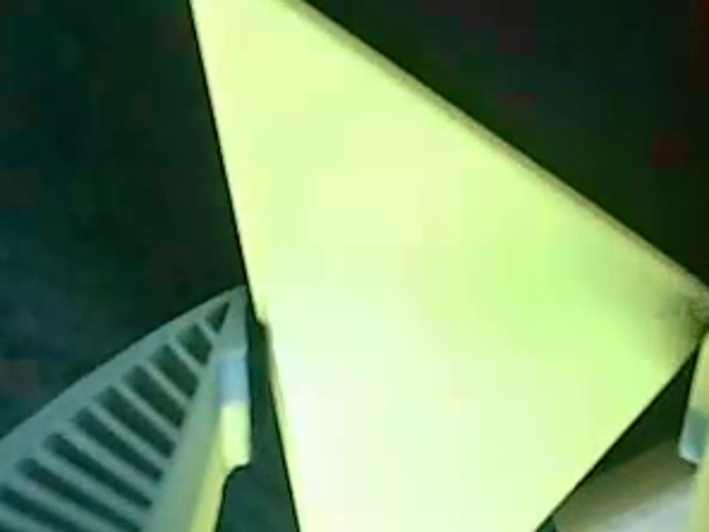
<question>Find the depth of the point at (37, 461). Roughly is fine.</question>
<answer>10 centimetres or so.</answer>
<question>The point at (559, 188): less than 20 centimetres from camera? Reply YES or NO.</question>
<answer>YES</answer>
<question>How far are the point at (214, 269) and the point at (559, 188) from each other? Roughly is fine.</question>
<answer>They're about 3 centimetres apart.</answer>
